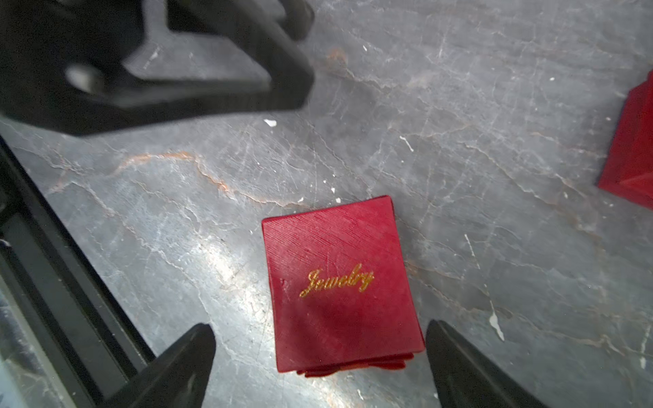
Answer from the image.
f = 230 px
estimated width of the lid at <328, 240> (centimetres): 8.2
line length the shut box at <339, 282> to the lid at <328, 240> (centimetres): 2.4
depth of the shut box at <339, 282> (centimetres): 13.5
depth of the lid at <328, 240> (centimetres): 14.1
